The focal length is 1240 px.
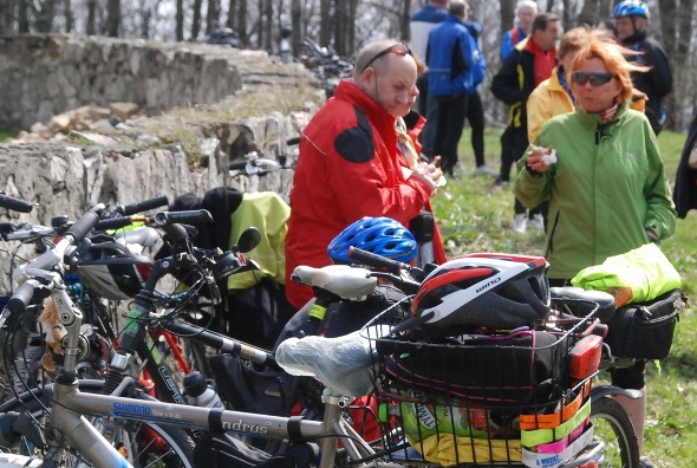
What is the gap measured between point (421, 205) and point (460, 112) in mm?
8061

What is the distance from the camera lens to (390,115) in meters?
5.04

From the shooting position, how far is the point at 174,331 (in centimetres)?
393

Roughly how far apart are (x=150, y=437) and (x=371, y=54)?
69.3 inches

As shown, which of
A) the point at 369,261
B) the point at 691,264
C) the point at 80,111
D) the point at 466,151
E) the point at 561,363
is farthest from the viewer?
the point at 466,151

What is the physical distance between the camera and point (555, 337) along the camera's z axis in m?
3.02

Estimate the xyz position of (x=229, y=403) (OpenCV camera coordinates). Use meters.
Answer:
(-0.41, 0.58, 4.24)

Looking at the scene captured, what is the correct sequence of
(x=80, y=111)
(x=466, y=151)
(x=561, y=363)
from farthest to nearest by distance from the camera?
(x=466, y=151) → (x=80, y=111) → (x=561, y=363)

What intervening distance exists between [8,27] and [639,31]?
94.5ft

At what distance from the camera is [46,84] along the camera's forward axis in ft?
63.3

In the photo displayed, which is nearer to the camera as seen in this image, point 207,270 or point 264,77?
point 207,270

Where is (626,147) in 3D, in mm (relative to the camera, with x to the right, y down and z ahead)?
(1179, -368, 5245)

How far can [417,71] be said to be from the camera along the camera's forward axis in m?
5.24

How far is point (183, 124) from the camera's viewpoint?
744 cm

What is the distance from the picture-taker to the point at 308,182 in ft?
16.1

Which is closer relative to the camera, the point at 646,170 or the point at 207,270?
the point at 207,270

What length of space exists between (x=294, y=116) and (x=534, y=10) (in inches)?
199

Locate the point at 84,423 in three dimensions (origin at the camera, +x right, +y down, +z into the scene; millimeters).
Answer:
(-696, 500, 3269)

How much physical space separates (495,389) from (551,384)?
0.43 feet

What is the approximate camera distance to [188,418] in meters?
3.26

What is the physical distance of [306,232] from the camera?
4.97 meters

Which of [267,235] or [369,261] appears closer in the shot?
[369,261]

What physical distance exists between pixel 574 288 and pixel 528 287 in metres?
0.62
